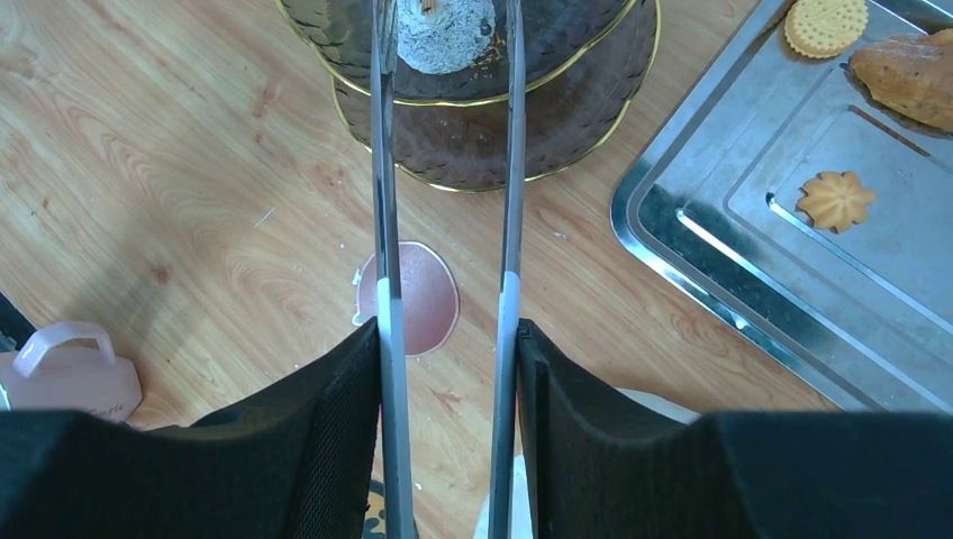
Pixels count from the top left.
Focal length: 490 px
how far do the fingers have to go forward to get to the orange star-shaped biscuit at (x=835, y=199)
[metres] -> The orange star-shaped biscuit at (x=835, y=199) is 0.166 m ahead.
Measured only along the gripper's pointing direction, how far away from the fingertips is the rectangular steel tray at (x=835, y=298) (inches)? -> 4.6 in.
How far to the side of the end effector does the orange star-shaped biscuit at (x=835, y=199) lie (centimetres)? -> About 25.4 cm to the right, I think.
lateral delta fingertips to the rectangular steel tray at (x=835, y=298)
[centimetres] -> Just about 25.7 cm to the right.
